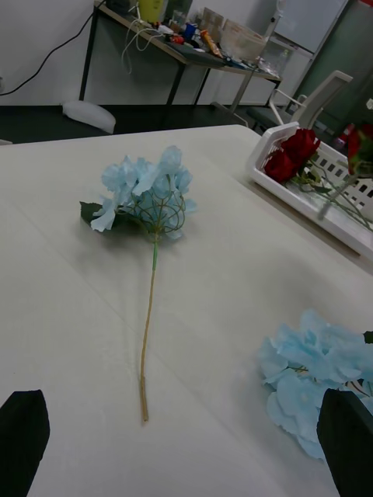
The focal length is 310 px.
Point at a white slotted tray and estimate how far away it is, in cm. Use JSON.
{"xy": [361, 194], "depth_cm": 81.7}
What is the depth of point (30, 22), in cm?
168.9
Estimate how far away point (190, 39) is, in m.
2.12
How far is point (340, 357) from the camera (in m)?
0.27
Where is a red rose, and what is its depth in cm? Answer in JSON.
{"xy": [280, 168], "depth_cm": 72.3}
